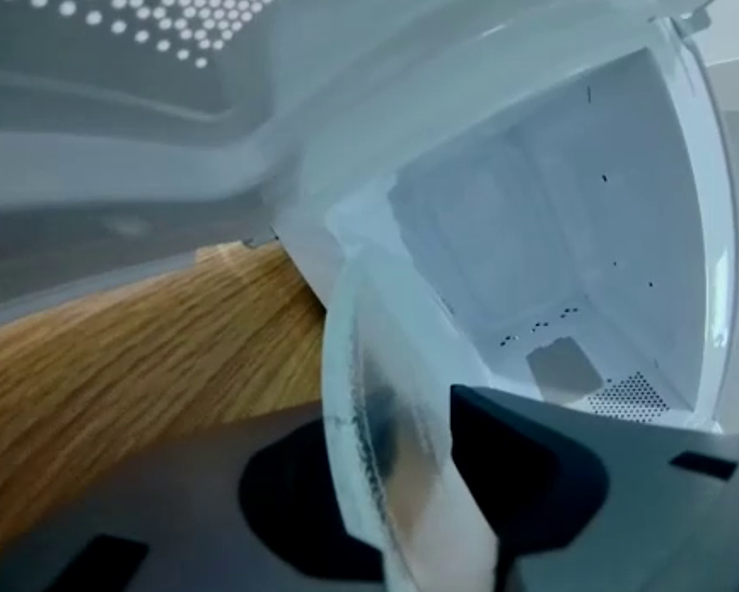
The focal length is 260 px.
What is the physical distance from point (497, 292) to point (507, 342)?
7.8 cm

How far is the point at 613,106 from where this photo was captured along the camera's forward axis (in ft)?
0.285

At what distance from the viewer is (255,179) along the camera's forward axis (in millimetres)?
66

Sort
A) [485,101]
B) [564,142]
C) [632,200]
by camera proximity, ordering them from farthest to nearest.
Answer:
1. [564,142]
2. [632,200]
3. [485,101]

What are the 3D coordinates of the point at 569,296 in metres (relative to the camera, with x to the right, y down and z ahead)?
(0.297, 0.008, 0.318)

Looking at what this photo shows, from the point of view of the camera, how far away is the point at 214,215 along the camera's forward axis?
2.81 inches

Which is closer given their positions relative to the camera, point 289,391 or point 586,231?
point 289,391

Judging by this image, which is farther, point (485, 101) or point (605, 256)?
point (605, 256)

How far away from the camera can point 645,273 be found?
0.513ft

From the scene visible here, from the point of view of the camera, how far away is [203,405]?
0.086 m

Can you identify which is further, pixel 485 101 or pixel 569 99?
pixel 569 99

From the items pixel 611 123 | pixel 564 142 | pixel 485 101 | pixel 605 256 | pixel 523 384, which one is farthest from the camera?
pixel 523 384

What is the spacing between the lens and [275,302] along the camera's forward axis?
0.136 metres

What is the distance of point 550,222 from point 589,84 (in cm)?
22.6

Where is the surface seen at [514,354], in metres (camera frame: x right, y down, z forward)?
(0.199, 0.087, 0.325)

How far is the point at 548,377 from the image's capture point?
256mm

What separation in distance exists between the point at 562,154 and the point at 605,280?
0.166 metres

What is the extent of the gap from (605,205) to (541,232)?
121mm

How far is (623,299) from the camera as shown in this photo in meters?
0.209

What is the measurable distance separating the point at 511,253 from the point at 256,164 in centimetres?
34.7

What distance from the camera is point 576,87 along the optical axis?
102 millimetres

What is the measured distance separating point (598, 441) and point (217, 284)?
14.2cm

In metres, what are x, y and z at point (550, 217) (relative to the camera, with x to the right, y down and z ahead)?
(0.240, -0.101, 0.280)
